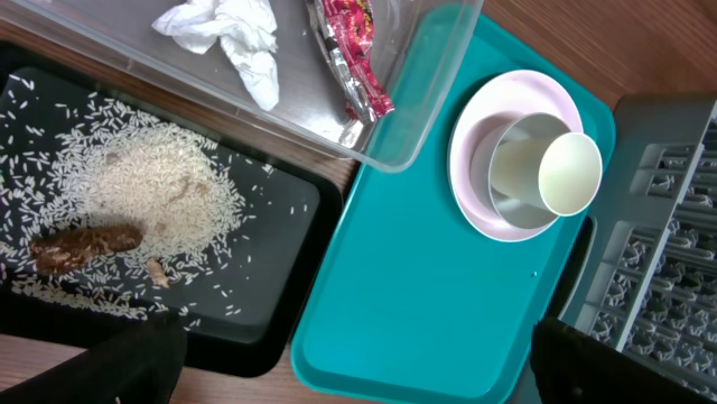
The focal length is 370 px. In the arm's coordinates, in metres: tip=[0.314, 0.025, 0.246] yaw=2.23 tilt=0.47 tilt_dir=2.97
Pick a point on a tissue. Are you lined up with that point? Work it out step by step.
Tissue: pixel (238, 21)
Where the gripper would land: (260, 201)
Error right in the image ≈ -0.018 m
Error up in the image ≈ 0.132 m
Image right, in the arm's axes = (cos(yaw), sin(yaw)) = (cos(2.23), sin(2.23)) = (-0.612, 0.790)
Image up, in the arm's axes = (-sin(yaw), cos(yaw)) = (-0.790, -0.612)
Move = error right * image right + error up * image up = -0.018 * (-0.612, 0.790) + 0.132 * (-0.790, -0.612) = (-0.093, -0.095) m
Goal = tip + move = (0.314, 0.025) + (-0.093, -0.095) = (0.221, -0.070) m
Distance to move = sqrt((-0.093)^2 + (-0.095)^2) = 0.133 m
Lined up (within 0.02 m)? 0.133 >= 0.02, so no
